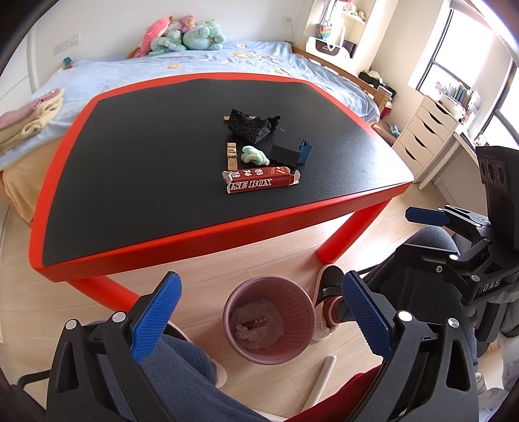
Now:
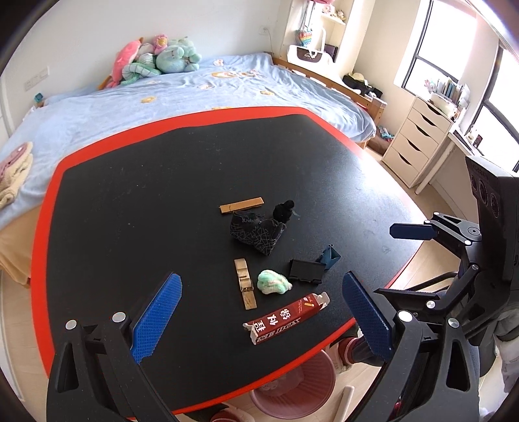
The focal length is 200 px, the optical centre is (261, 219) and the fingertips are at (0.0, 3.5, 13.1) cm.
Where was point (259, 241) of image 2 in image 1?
[248, 130]
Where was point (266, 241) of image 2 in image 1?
[253, 130]
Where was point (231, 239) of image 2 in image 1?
[229, 134]
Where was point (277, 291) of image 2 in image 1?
[256, 159]
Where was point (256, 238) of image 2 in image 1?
[246, 128]
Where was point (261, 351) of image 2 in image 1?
[234, 201]
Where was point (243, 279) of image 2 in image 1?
[231, 151]
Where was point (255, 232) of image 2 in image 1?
[246, 124]
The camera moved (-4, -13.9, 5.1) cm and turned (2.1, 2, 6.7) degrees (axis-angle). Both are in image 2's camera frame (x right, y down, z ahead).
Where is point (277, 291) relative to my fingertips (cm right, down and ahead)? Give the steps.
In image 1: (256, 159)
Lens distortion: small
With the camera's turn undone = (256, 159) rotated by (-2.1, -2, -6.7) degrees = (243, 168)
Shift in y = 168 − 291 = -123 px
Pixels from centre = 168 − 219 = -51 px
Depth = (focal length × move down − pixels from centre × move ahead) / shift = (200 × (-13.9) − (-51) × 5.1) / (-123) = (-2780 − (-260.1)) / (-123) = -2519.9 / (-123) = 20.5 cm
Right of the camera ≈ 1.7 cm
Down from the camera ≈ 7.7 cm
Offset = (right, down, depth) − fingertips = (1.7, 7.7, 20.5) − (0.0, 3.5, 13.1) = (1.7, 4.2, 7.4) cm
Would closing now pinch that exact spot? no
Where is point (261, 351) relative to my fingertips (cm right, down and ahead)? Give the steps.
In image 1: (234, 201)
Lens distortion: too large to triangulate
Estimated depth ≈ 16.7 cm
Right of the camera ≈ 0.0 cm
Down from the camera ≈ 13.1 cm
Offset = (right, down, depth) − fingertips = (0.0, 13.1, 16.7) − (0.0, 3.5, 13.1) = (0.0, 9.6, 3.6) cm
Would closing now pinch that exact spot? no
